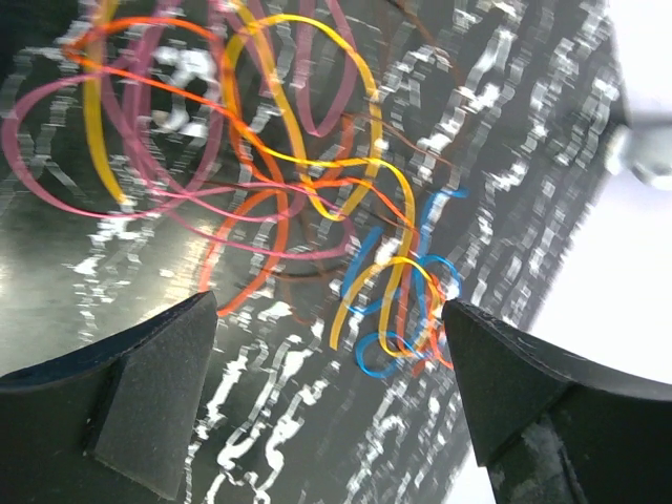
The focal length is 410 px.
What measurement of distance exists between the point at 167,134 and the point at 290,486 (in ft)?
0.971

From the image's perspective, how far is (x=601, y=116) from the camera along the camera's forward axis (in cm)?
51.4

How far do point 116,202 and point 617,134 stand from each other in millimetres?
643

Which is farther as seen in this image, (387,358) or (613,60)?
(613,60)

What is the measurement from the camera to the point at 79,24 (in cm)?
15.7

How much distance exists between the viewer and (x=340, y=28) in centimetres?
23.2

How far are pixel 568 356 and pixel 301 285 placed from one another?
0.199m

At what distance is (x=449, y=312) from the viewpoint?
5.70 inches

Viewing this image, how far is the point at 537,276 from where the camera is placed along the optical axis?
21.57 inches

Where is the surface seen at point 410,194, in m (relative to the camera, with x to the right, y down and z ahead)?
(0.056, -0.048, 0.319)

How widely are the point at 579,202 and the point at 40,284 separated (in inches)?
24.02

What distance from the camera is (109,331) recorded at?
20.3cm

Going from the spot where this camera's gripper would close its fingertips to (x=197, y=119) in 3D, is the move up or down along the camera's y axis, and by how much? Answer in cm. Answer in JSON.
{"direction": "up", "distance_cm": 8.5}

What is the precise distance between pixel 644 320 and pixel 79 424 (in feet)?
2.232

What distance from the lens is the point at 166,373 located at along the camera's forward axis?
0.346 ft

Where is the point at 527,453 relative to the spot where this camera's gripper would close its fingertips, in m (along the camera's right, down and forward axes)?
(0.042, 0.023, -0.063)

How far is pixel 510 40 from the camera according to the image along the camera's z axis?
13.38 inches

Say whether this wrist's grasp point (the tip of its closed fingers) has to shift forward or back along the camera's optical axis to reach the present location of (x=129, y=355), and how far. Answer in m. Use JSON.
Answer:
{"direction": "back", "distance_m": 0.060}

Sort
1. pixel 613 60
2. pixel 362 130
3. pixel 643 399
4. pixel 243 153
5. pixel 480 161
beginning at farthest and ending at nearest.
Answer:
pixel 613 60
pixel 480 161
pixel 362 130
pixel 243 153
pixel 643 399

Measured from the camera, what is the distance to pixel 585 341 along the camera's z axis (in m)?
0.593

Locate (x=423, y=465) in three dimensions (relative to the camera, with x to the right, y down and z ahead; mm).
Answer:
(108, 263, 509)

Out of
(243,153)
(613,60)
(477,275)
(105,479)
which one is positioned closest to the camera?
(105,479)

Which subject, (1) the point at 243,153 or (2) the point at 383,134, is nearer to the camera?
(1) the point at 243,153

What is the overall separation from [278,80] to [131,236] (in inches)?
4.35

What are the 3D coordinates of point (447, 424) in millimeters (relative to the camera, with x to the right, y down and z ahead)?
(140, 214, 516)

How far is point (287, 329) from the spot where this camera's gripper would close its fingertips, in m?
0.139

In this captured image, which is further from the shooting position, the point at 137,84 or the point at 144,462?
the point at 137,84
